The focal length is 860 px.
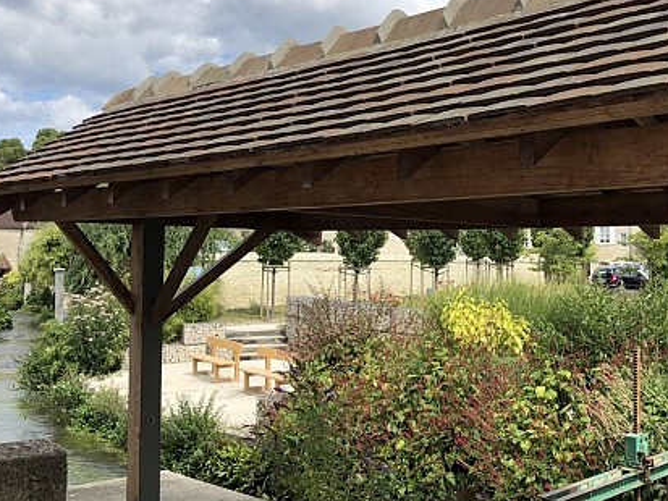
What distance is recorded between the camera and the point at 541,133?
9.95 ft

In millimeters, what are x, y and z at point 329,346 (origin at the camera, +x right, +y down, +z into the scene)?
(-51, 1009, 9030)

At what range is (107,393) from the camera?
13.5 m

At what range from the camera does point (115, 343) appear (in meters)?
17.4

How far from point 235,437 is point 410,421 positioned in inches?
126

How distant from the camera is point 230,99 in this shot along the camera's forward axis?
568cm

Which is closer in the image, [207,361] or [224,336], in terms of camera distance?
[207,361]

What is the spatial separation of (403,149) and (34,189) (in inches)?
135

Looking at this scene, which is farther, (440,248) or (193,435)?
(440,248)

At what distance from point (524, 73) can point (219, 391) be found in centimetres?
1220

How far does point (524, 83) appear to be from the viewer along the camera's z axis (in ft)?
10.6

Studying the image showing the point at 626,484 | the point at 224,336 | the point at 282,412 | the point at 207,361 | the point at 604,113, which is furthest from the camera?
the point at 224,336

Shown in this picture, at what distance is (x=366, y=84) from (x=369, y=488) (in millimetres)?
4562

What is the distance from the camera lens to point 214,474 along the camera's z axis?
9.60 metres

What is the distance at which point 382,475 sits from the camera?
25.7 feet

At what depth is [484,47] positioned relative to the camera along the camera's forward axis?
409 cm

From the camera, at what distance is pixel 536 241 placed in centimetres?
2724

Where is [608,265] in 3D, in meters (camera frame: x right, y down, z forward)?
(11.66, 0.64, 36.33)

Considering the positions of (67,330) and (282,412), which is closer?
(282,412)

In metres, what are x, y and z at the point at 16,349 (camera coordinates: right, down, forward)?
(-7.77, 2.43, 21.09)

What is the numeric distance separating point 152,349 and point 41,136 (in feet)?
172

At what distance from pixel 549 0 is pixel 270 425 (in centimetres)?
582

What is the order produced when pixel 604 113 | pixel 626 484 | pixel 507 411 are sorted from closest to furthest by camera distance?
pixel 604 113, pixel 626 484, pixel 507 411
